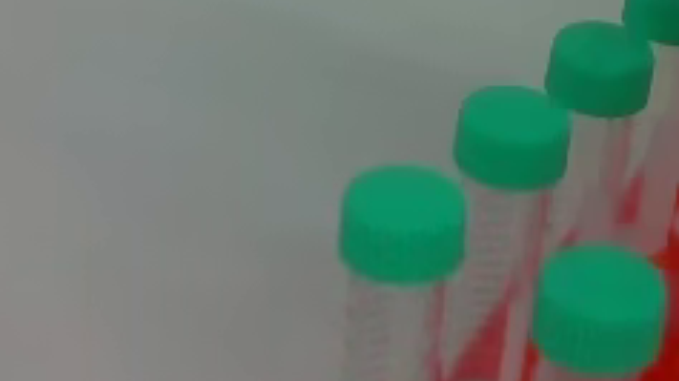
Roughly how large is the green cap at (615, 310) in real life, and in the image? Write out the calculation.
True span: about 2.0 cm
Edge pixels: (537, 310), (666, 310)
Span in pixels = 666 - 537 = 129 px
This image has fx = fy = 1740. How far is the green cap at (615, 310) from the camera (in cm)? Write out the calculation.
Depth = focal length * true span / span in pixels = 1740 * 2.0 / 129 = 27.0 cm
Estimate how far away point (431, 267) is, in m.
0.28
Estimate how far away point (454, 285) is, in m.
0.33
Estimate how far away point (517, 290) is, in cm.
32.9
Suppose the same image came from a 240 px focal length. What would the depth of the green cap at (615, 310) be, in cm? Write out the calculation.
Depth = focal length * true span / span in pixels = 240 * 2.0 / 129 = 3.7 cm
